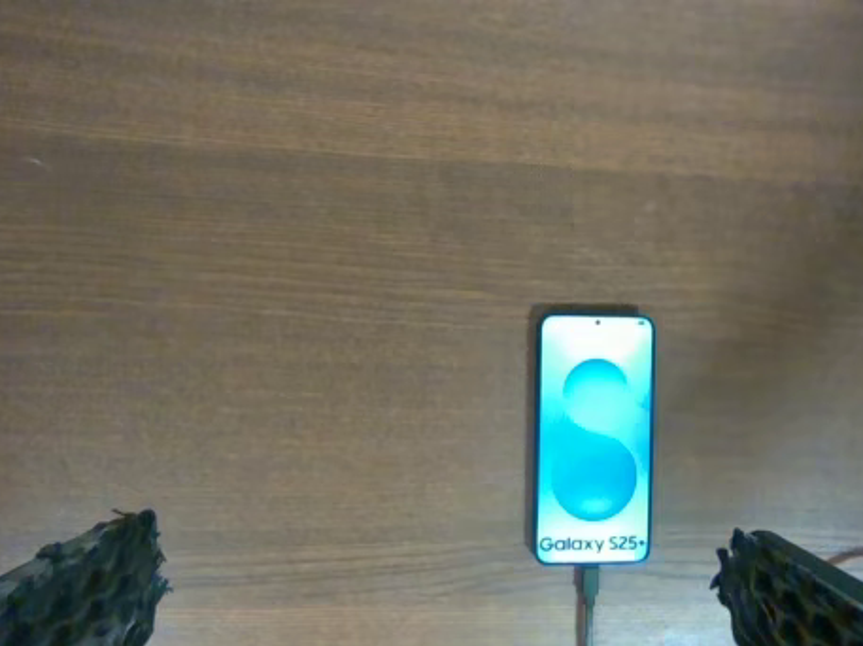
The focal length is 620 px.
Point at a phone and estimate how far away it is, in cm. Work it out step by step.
Pixel: (593, 442)
Edge pixels: (593, 314), (593, 563)
Apparent size = 563 − 314 = 249 px
Actual size ≈ 15.9 cm
Distance from the camera = focal length × actual size ÷ apparent size = 620 × 15.9 ÷ 249 = 39.6 cm
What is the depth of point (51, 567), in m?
0.072
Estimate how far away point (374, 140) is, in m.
0.384
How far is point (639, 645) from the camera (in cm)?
40.2
